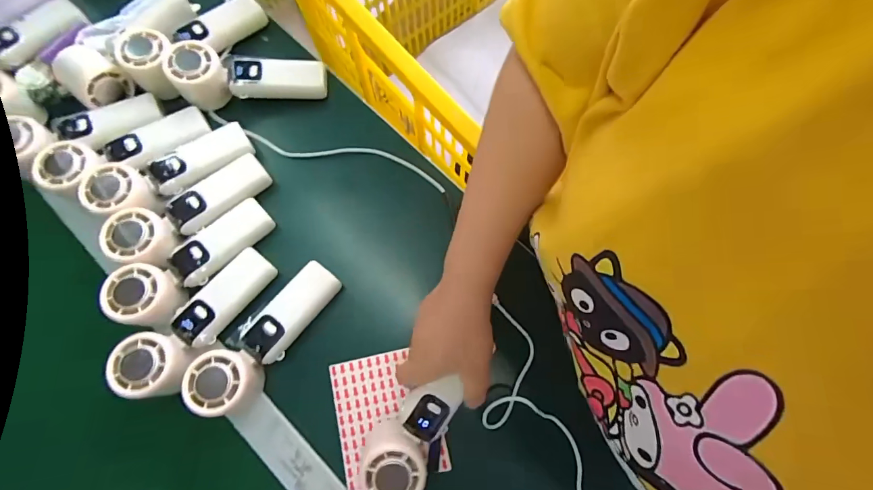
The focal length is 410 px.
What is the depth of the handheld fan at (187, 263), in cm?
41.4
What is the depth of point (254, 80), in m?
0.443
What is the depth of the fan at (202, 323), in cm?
39.7
